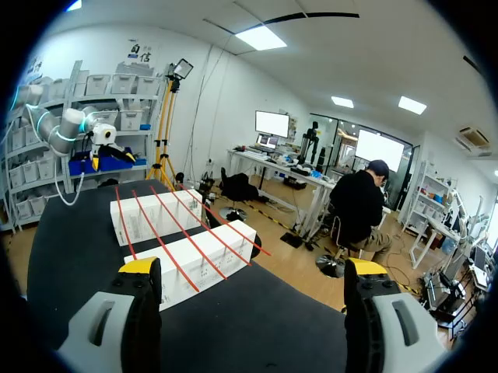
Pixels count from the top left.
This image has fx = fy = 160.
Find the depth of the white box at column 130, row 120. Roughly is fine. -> 50 inches
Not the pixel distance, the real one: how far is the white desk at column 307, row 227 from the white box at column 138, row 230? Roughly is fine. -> 73 inches
